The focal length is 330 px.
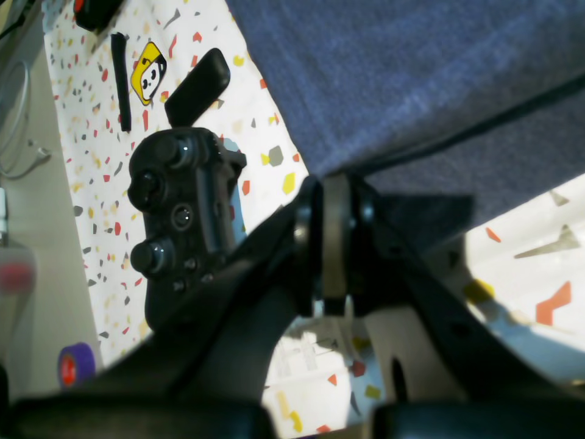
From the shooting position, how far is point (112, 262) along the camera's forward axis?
0.363 m

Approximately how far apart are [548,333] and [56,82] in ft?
1.987

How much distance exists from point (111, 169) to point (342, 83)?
0.286 m

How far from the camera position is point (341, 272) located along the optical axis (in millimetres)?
91

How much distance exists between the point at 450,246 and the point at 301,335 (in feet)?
0.346

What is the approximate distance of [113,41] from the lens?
0.371 meters

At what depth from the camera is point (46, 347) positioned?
0.465 m

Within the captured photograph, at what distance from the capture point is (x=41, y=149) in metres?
0.505

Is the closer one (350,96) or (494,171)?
(494,171)

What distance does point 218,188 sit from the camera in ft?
0.711

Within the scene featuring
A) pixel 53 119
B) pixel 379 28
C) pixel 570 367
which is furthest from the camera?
pixel 53 119

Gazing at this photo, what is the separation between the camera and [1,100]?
25.26 inches

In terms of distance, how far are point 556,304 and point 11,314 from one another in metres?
0.698

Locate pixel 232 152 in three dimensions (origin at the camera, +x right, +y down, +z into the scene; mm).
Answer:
(-39, -45, 231)

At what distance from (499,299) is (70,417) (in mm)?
151

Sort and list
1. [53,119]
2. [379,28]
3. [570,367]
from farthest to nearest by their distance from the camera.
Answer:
[53,119] → [379,28] → [570,367]

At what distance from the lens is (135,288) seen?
33.0 centimetres

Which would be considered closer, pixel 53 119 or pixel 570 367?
pixel 570 367

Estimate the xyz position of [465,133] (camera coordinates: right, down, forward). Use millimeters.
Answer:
(77, -38, 138)

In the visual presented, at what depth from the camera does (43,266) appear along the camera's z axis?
485 mm

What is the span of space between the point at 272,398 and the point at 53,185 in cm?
43.1

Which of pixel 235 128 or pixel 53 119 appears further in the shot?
pixel 53 119

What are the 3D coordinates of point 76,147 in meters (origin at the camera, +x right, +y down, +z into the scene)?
(-0.261, -0.088, 0.437)
